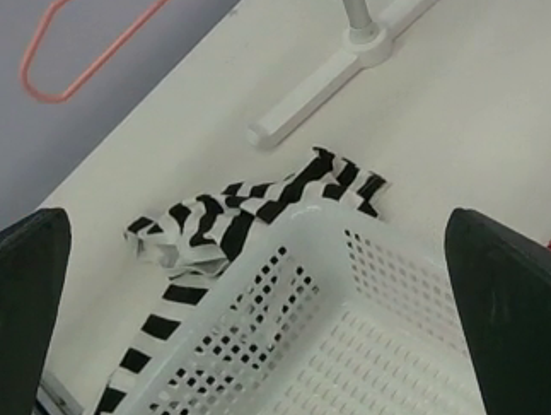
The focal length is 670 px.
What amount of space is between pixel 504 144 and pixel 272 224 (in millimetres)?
249

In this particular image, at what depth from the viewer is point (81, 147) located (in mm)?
926

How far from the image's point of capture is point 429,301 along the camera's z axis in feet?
1.69

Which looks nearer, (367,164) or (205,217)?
(205,217)

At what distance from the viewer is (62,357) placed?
69.6cm

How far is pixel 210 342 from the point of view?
537mm

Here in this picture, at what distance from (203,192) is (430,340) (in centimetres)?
31.7

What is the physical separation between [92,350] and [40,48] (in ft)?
1.27

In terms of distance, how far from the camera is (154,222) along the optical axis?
0.73 metres

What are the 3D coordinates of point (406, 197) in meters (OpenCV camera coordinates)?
(0.126, -0.011, 0.648)

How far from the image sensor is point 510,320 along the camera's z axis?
11.6cm

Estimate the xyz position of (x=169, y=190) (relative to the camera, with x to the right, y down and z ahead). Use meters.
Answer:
(-0.124, -0.021, 0.780)

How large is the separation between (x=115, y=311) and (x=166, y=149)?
8.60 inches

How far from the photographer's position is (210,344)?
0.54 meters

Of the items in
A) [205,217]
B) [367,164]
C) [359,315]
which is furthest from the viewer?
[367,164]

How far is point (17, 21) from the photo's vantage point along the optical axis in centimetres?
78.7

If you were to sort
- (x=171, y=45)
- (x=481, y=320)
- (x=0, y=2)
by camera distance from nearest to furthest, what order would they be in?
1. (x=481, y=320)
2. (x=0, y=2)
3. (x=171, y=45)

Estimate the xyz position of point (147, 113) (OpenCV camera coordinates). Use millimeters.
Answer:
(-171, -126, 883)

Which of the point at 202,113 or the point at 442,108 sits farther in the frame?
the point at 202,113

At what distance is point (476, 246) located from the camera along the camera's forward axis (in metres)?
0.13

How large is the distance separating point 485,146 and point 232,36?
41.3cm

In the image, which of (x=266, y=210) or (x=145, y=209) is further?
(x=145, y=209)

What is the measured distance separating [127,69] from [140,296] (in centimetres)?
36.9
